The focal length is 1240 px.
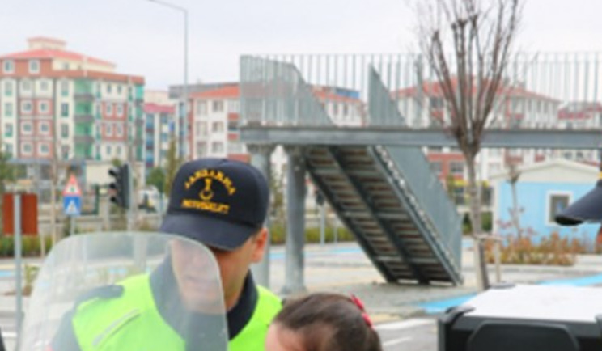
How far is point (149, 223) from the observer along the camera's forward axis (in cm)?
4244

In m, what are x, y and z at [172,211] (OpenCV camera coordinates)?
(-0.36, 0.10, 3.45)

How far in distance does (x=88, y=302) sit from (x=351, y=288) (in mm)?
22095

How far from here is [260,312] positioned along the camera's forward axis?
3491 millimetres

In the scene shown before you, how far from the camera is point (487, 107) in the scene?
16952 mm

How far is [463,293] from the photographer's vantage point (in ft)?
77.8

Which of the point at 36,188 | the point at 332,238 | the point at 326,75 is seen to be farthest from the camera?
the point at 36,188

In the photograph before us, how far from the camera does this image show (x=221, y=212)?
3.40 meters

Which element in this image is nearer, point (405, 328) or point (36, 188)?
point (405, 328)

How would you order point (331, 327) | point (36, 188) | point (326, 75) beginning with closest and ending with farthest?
point (331, 327) → point (326, 75) → point (36, 188)

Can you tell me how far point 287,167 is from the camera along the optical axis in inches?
848

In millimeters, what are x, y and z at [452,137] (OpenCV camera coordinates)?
(2360, -598, 19205)

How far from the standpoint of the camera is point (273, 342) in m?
2.77

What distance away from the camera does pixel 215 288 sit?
9.18 ft

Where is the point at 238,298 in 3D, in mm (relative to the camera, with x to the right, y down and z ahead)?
(-176, 346, 3471)

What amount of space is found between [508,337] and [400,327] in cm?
1415

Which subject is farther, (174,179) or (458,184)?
(458,184)

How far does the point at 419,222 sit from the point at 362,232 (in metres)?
1.19

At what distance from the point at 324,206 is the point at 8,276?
24402mm

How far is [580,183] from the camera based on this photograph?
141 ft

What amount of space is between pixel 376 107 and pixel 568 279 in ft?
34.4

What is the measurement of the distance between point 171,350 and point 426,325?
1615 cm
